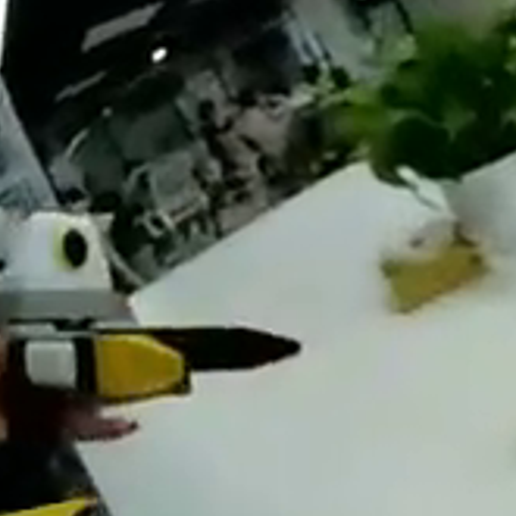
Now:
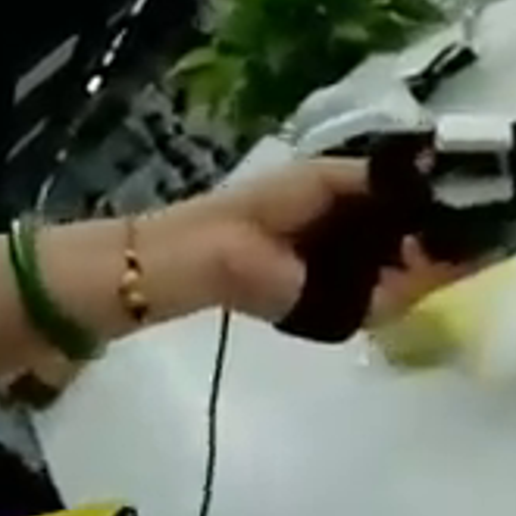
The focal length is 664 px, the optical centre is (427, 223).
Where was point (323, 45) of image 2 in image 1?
[495, 123]
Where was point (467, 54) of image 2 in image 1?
out of view
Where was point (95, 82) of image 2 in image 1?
[160, 53]
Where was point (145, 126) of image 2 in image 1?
[195, 111]
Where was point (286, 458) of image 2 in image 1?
out of view
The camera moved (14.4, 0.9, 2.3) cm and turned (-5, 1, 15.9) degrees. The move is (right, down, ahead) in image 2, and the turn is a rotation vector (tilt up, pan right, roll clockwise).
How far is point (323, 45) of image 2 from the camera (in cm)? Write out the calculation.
Match in image 1: (495, 123)
Lens distortion: too large to triangulate
Depth by eye ~ 81.3 cm
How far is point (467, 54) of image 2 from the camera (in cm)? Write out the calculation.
Match in image 1: out of view, so can't triangulate
Depth by eye ~ 102.7 cm
